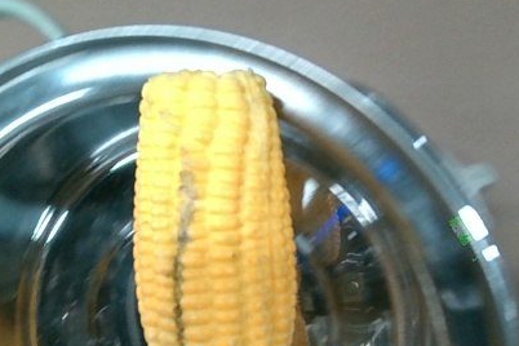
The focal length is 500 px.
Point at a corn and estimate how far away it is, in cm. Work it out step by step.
Location: (213, 229)
Opposite edges: (137, 295), (296, 295)
Size in pixels = 296 - 137 = 159 px
Actual size ≈ 4.4 cm
Distance = focal length × actual size / size in pixels = 500 × 4.4 / 159 = 13.8 cm
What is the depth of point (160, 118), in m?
0.13
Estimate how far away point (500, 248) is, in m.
0.27
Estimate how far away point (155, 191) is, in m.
0.13
